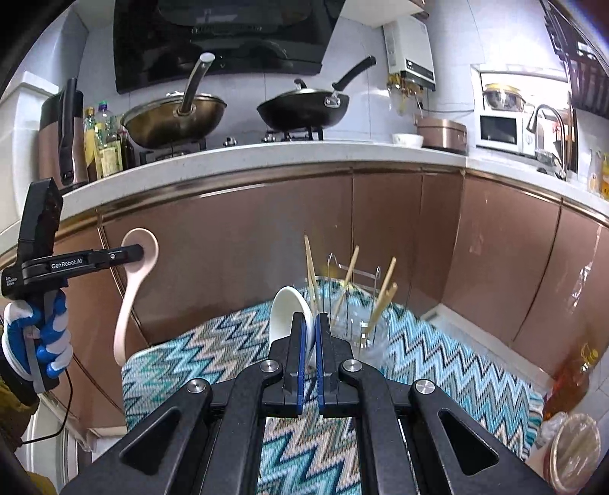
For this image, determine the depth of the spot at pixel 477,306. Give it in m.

0.853

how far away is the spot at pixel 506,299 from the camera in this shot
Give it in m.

0.706

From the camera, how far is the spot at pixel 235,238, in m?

0.459

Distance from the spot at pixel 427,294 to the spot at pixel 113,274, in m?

1.101

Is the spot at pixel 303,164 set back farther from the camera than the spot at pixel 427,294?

No

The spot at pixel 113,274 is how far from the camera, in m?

0.349

